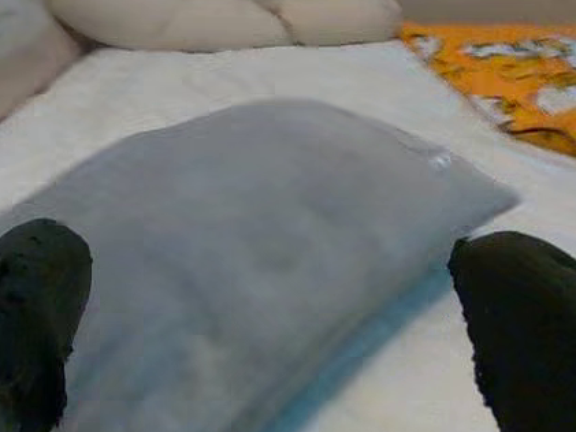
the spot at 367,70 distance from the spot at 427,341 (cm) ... 65.6
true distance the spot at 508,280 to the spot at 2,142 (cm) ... 74.9
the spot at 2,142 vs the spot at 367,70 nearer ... spot at 2,142
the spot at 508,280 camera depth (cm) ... 9.1
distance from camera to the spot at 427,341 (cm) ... 41.4
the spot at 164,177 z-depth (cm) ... 33.7
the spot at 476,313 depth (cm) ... 10.0
